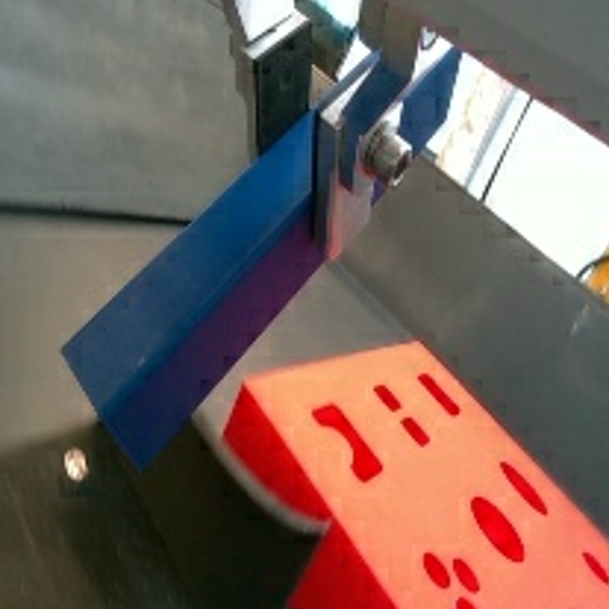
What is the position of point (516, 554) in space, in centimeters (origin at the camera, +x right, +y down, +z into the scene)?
(12.6, 11.2, 28.0)

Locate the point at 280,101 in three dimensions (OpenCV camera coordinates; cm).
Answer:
(-0.7, -4.6, 13.8)

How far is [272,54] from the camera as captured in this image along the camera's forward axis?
128 mm

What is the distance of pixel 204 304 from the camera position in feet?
0.383

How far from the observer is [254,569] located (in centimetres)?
18.2

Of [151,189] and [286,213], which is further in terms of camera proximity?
[151,189]

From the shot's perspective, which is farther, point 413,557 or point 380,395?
point 380,395

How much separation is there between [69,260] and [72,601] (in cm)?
20.2

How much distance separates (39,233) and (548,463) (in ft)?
1.694

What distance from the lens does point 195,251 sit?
0.122 meters

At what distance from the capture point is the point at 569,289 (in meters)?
0.513

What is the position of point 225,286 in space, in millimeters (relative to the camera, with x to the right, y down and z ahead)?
(-21, -3, 119)

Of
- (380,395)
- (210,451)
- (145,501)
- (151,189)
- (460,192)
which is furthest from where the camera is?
(460,192)

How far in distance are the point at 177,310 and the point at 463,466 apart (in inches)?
9.83

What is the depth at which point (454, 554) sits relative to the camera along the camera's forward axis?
239 millimetres

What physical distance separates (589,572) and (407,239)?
352 mm

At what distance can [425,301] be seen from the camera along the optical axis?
576mm

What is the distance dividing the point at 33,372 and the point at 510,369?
47.5cm

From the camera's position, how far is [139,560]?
198 mm

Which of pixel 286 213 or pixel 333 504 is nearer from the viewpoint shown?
pixel 286 213

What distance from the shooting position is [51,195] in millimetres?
345

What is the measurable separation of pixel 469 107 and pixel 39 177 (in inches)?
20.41

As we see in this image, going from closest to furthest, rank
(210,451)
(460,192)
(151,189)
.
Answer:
(210,451), (151,189), (460,192)
